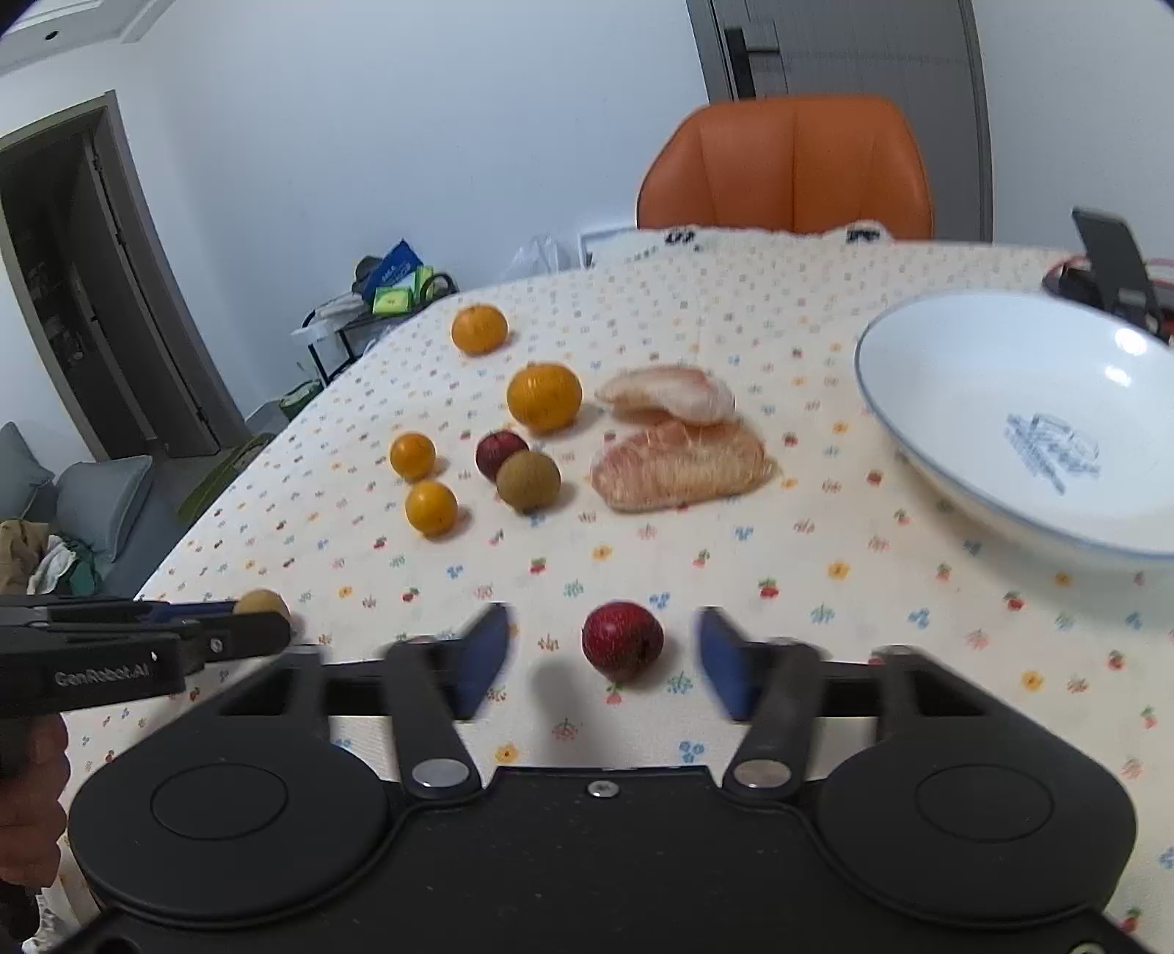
Q1. which is smaller irl, the yellowish fruit at (544, 395) or the dark red fruit at (621, 634)
A1. the dark red fruit

Q2. Taking the dark red fruit at (621, 634) as the reference, is the yellowish fruit at (544, 395) farther or closer from the camera's point of view?
A2. farther

Q3. In the wrist camera image, does the yellowish fruit at (544, 395) need to be moved right or left to be at the white plate at (1033, 405)?
A3. right

